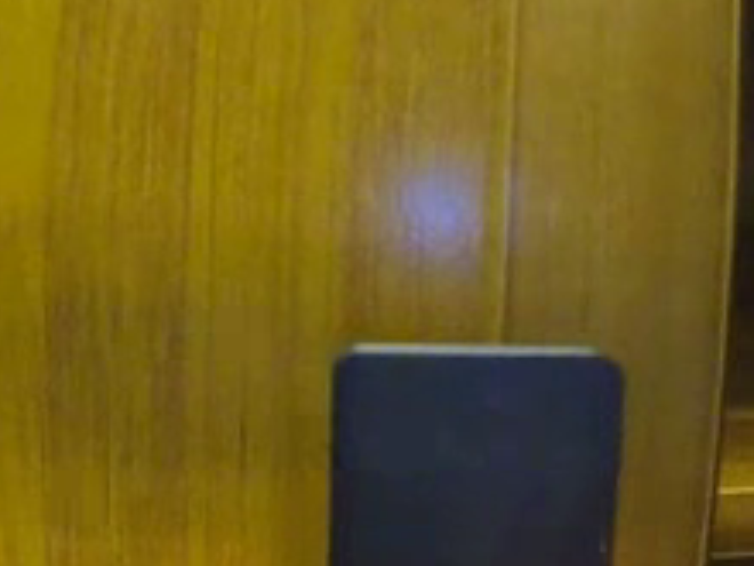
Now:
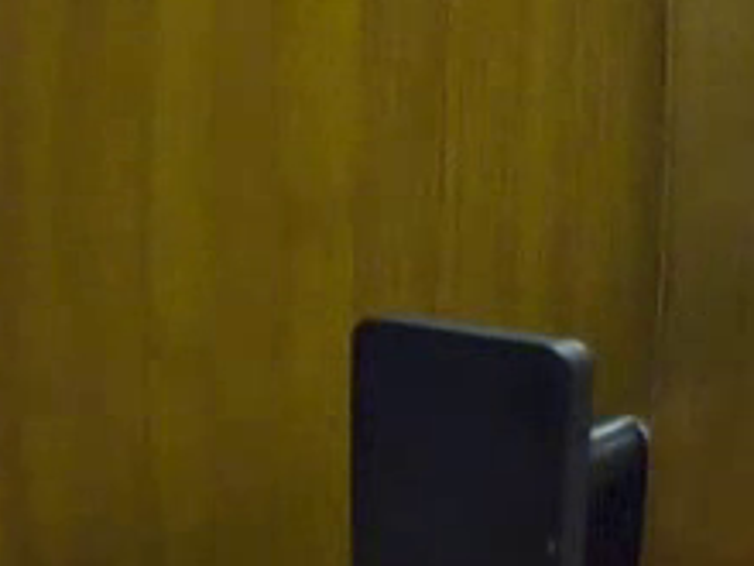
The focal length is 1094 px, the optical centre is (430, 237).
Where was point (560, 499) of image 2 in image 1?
on the gripper
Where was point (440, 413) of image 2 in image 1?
on the gripper
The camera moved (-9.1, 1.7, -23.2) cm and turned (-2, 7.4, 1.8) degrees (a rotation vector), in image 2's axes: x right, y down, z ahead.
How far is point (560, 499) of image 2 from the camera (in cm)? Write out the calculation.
In image 1: it moves with the camera, so can't triangulate
Depth by eye ≈ 10.1 cm
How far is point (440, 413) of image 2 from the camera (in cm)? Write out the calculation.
In image 1: it moves with the camera, so can't triangulate
Depth by eye ≈ 10.9 cm
